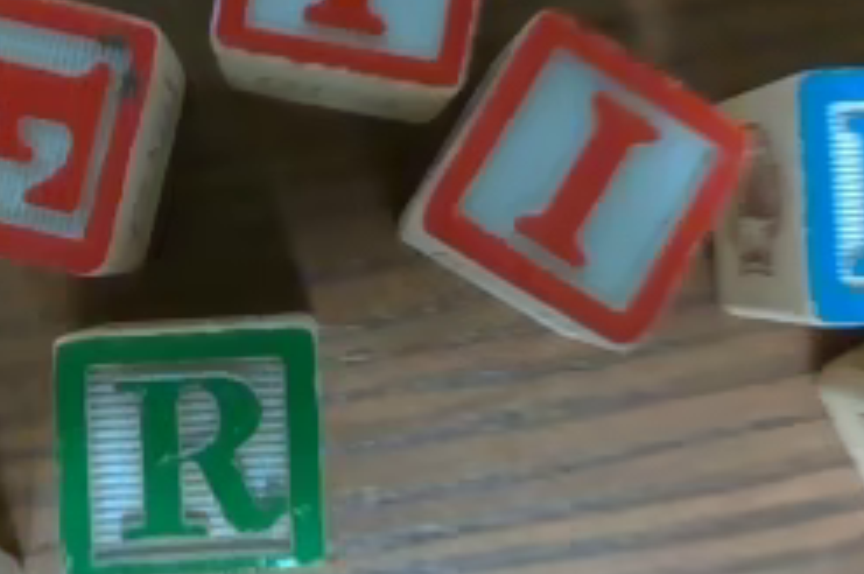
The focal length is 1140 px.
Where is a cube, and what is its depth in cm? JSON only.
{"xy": [575, 187], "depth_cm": 13.1}
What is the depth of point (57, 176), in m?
0.129
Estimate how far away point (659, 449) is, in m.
0.161
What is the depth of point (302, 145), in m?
0.160
